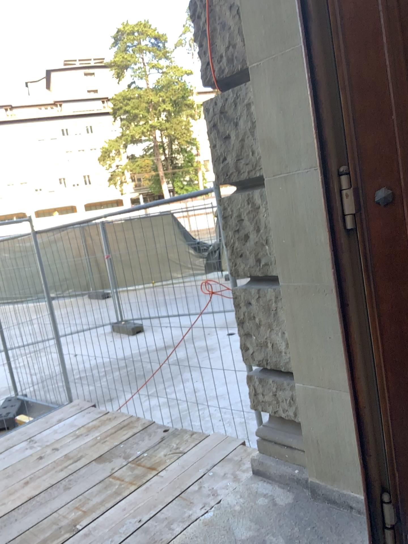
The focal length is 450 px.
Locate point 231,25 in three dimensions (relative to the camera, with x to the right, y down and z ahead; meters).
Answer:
(0.14, -1.15, 2.18)

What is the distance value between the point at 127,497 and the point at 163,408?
1.95 m

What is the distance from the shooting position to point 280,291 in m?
2.29

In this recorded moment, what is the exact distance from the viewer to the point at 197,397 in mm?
4645

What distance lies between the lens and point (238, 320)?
2559 millimetres

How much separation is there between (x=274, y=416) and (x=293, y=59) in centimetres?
181

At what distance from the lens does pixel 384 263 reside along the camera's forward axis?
1.65m

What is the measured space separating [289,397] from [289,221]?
958 mm

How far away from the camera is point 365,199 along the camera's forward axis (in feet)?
5.48

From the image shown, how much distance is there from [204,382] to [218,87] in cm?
347

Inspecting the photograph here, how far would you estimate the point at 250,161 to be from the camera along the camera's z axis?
2295 millimetres

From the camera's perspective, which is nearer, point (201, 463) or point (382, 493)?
point (382, 493)

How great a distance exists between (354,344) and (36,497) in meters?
2.23

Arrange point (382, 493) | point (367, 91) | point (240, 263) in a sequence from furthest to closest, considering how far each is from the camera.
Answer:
point (240, 263) > point (382, 493) > point (367, 91)

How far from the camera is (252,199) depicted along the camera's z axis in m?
2.35

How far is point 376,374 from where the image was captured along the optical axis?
1773 mm

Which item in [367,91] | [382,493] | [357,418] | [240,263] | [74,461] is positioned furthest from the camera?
[74,461]

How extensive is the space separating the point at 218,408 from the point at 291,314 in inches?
92.2

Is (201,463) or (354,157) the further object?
(201,463)

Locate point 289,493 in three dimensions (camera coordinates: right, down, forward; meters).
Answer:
(0.45, 1.20, 2.39)

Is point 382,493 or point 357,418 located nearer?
point 382,493

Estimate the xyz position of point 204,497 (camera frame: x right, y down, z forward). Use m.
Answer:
(0.01, 1.27, 2.50)

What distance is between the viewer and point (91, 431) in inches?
141
